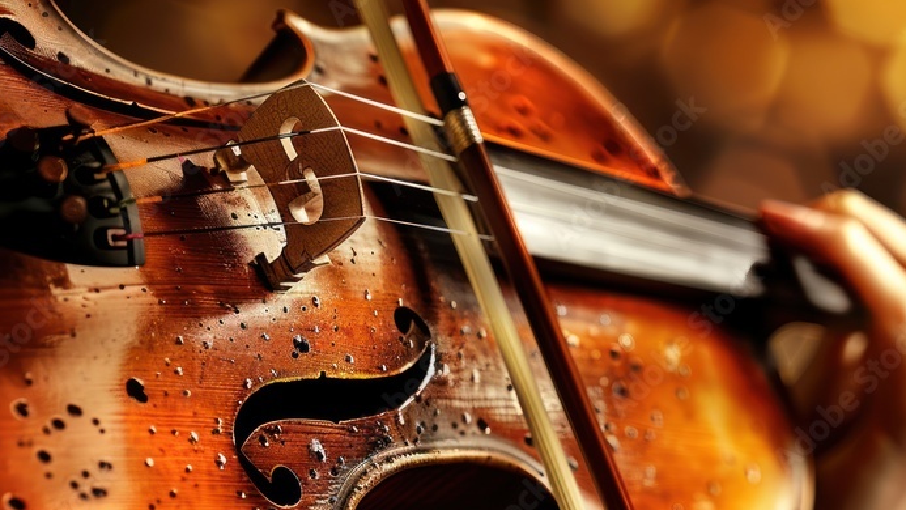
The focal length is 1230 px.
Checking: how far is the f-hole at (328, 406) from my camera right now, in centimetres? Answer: Looks like 27 centimetres.
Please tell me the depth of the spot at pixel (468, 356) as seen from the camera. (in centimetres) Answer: It's 30 centimetres away.
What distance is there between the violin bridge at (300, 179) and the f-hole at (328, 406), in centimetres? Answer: It's about 5 centimetres.
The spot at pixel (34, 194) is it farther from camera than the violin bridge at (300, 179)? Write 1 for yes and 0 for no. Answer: 0
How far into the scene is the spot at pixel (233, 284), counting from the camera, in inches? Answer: 10 inches, roughly.
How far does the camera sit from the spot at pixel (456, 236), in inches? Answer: Its depth is about 12 inches.
